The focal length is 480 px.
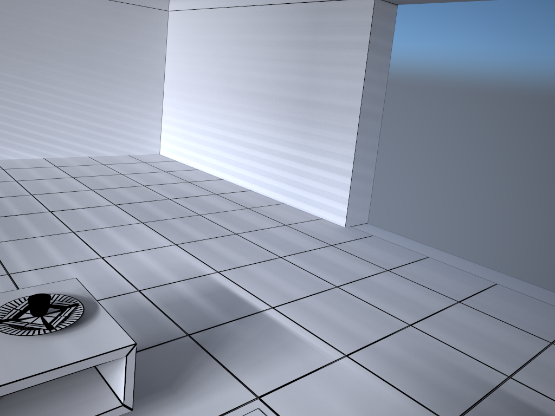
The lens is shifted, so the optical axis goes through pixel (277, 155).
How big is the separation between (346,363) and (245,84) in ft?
13.2

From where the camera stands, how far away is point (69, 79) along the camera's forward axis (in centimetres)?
651

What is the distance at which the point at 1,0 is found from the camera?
229 inches

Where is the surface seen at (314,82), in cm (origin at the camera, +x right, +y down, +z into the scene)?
(39, -76, 503)

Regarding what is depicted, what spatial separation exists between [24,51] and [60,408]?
5457mm

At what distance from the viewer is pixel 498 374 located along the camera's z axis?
98.8 inches

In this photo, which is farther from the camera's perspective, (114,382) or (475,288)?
(475,288)

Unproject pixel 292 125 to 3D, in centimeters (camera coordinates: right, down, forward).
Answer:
(17, -32, 531)

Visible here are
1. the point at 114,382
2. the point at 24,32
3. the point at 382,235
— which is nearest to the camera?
the point at 114,382

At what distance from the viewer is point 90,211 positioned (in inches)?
176

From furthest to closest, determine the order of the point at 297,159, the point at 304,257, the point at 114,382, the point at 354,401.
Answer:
the point at 297,159
the point at 304,257
the point at 354,401
the point at 114,382

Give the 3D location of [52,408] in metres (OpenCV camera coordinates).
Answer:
(-0.82, 0.93, 1.74)

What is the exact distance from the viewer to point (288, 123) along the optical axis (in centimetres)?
535

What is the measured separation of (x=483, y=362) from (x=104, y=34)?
612cm

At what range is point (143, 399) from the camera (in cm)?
205

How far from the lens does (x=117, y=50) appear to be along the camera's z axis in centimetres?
687

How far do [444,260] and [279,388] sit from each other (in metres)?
2.41

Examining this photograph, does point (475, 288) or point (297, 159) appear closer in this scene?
point (475, 288)

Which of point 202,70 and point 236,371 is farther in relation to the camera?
point 202,70

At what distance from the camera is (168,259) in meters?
3.56

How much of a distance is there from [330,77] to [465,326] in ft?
8.88

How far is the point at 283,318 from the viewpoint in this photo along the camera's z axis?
112 inches

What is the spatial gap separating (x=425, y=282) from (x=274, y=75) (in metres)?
2.90
